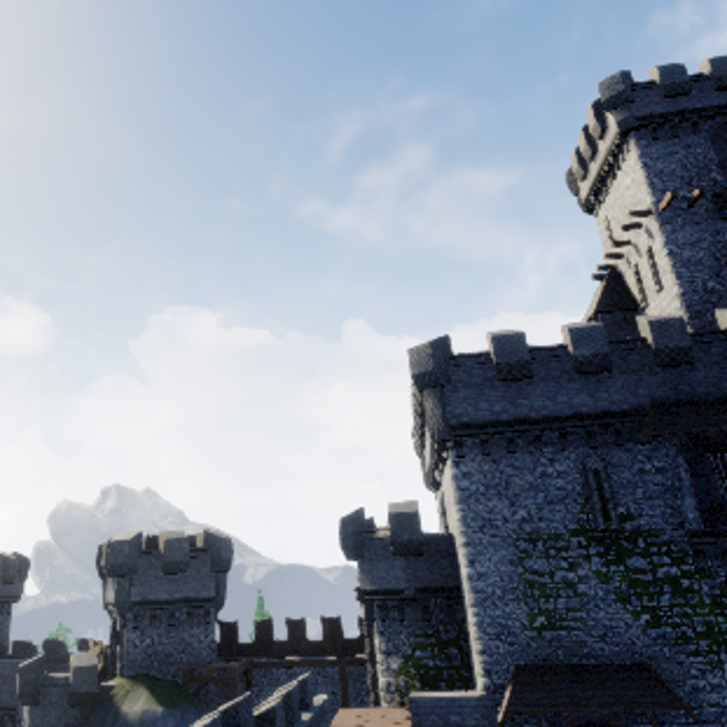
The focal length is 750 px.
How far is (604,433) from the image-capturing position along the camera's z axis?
31.4m

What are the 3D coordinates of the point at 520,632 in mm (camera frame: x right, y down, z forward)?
(5323, 9317, 29924)

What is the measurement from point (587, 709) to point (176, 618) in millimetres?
22826

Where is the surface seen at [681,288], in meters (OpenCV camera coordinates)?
(15.00, -3.97, 38.46)

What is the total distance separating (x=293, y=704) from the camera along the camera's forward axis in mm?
24312

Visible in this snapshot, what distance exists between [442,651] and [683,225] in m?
23.2

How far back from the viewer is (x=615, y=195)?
44854 mm

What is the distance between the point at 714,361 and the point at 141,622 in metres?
30.9

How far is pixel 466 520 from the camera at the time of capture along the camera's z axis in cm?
3101

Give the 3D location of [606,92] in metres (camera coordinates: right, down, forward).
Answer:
(12.94, -14.87, 40.85)

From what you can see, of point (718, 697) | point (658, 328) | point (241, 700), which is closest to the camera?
point (241, 700)

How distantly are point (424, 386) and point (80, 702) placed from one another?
24.2 meters

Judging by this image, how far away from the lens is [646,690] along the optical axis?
28.9 metres

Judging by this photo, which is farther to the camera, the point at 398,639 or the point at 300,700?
the point at 398,639

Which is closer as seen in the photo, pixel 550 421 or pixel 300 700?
pixel 300 700

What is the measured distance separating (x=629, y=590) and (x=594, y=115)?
1012 inches

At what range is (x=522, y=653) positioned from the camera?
2976 cm

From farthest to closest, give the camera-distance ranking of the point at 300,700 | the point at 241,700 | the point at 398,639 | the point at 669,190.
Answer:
the point at 669,190 → the point at 398,639 → the point at 300,700 → the point at 241,700

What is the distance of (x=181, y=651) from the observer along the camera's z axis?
1671 inches

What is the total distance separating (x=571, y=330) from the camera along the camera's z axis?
31.5 m

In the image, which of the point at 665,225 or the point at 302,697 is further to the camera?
the point at 665,225

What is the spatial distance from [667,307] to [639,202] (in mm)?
5825

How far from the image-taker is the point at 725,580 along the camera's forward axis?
30019 millimetres
